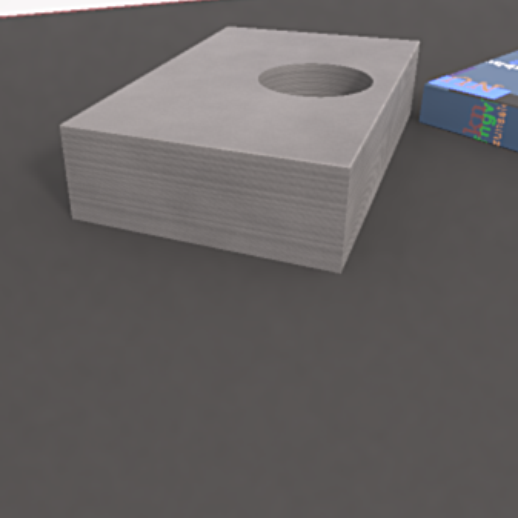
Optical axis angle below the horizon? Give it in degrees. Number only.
32
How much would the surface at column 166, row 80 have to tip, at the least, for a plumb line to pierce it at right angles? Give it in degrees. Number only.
0
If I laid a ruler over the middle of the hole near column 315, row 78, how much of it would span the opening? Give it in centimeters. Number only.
4.6
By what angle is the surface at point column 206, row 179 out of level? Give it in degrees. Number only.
90
